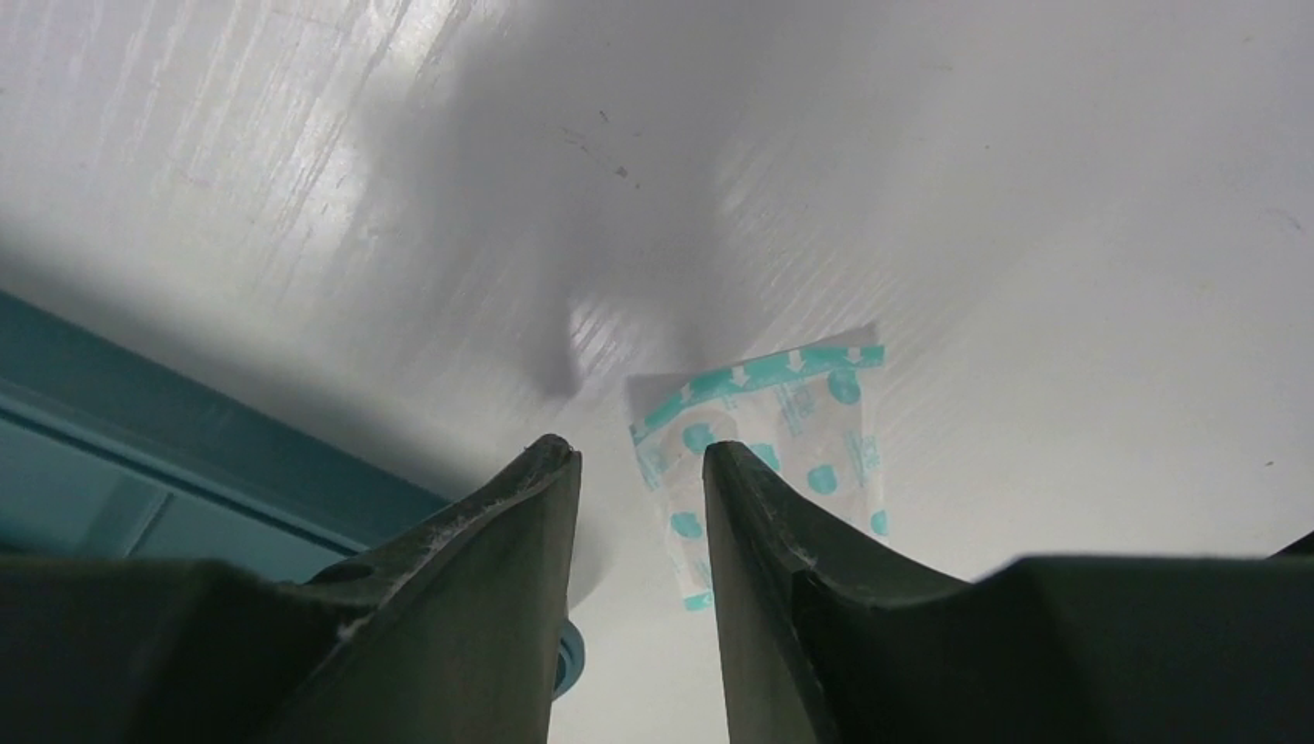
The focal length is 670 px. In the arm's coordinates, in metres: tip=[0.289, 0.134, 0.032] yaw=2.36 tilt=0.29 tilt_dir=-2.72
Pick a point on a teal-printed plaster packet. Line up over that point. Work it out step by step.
Teal-printed plaster packet: pixel (786, 402)
Spot straight below the gripper: (634, 404)
Offset right in the image: about 0.038 m
Offset up in the image: about -0.003 m
Image right, in the arm's axes = (cos(yaw), sin(yaw)) = (cos(2.36), sin(2.36)) = (-0.710, 0.704)
Image up, in the arm's axes = (-sin(yaw), cos(yaw)) = (-0.704, -0.710)
Move = offset right * image right + offset up * image up = 0.038 * (-0.710, 0.704) + (-0.003) * (-0.704, -0.710) = (-0.025, 0.029) m
New position = tip + move = (0.289, 0.134) + (-0.025, 0.029) = (0.264, 0.163) m
Distance to move = sqrt((-0.025)^2 + 0.029^2) = 0.038 m
Lined up before moving (within 0.02 m)? 0.038 >= 0.02, so no
